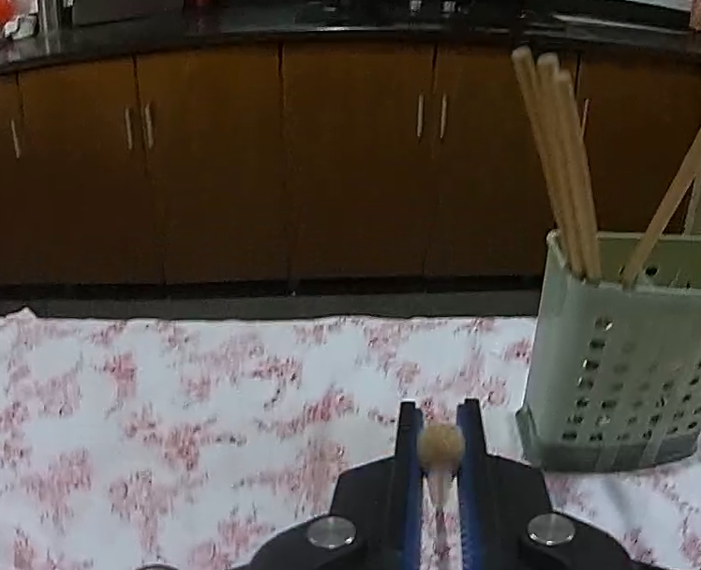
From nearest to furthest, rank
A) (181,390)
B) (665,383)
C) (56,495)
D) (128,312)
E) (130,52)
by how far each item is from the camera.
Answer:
1. (665,383)
2. (56,495)
3. (181,390)
4. (130,52)
5. (128,312)

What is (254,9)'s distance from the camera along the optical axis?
160.8cm

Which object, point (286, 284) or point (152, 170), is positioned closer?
point (152, 170)

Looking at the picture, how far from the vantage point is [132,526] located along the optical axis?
314mm

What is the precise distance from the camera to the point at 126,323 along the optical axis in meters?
0.493

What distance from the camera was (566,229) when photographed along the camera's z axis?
0.850ft

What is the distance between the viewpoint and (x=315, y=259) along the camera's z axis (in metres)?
1.634

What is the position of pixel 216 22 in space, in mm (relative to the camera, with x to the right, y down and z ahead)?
(-394, -717, 1457)

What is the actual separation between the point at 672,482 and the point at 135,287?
1.654 metres

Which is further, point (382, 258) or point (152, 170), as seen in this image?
point (382, 258)

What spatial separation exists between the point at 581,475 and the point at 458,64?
1.212 meters

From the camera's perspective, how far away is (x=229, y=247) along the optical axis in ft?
5.282

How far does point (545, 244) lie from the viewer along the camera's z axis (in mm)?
1615

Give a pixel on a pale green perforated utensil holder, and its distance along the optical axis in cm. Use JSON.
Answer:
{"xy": [630, 390], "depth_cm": 30.5}

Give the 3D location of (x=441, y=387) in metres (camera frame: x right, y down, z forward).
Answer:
(0.067, 0.077, 0.421)

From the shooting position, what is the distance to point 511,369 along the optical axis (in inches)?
17.07

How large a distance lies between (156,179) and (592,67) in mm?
1199

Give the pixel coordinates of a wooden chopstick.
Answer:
[442,448]

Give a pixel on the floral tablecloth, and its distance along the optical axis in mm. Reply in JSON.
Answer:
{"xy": [114, 437], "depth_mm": 378}

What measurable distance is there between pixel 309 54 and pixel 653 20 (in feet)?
4.350
